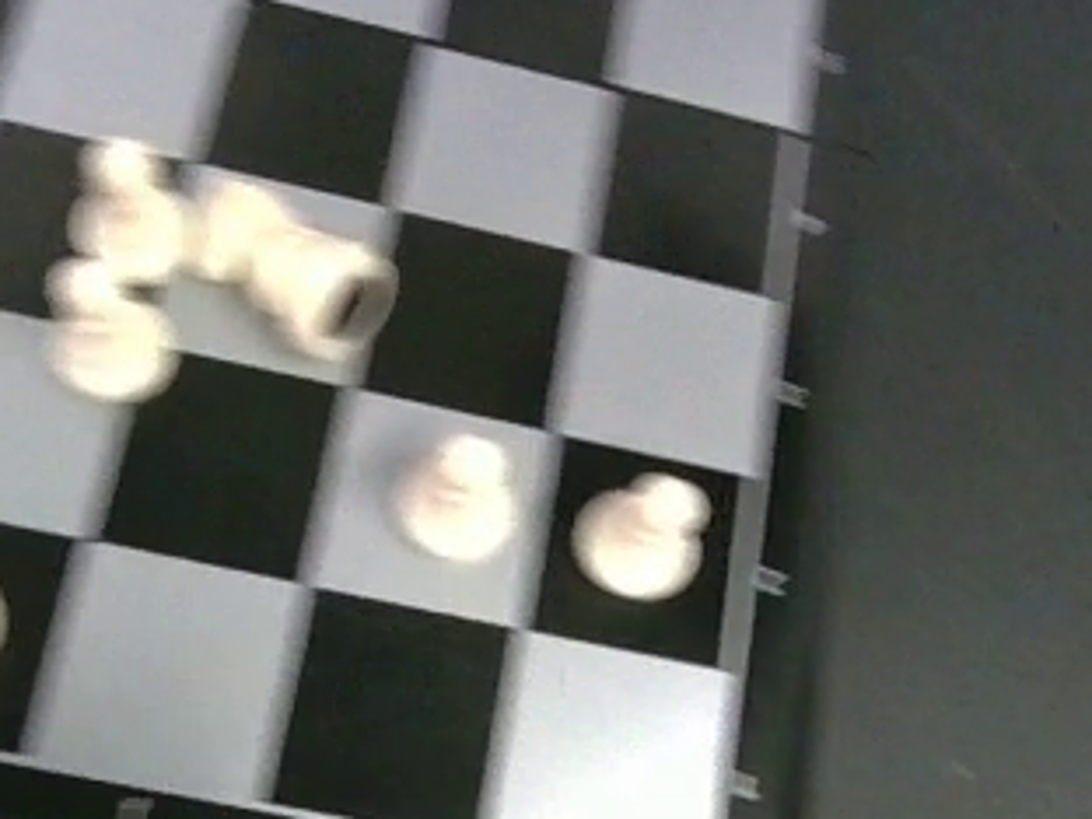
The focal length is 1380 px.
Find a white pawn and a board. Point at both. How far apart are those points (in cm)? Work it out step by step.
White pawn: pixel (638, 551), depth ≈ 19.9 cm
Board: pixel (484, 5), depth ≈ 22.9 cm
Offset in the image plane ≈ 9.5 cm
Depth offset = 22.9 - 19.9 = 3.0 cm
Distance = sqrt(offset in the image plane^2 + depth offset^2) = sqrt(9.5^2 + 3.0^2) = 10.0 cm
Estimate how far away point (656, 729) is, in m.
0.199
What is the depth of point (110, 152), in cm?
18.6
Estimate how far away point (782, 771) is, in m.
0.201
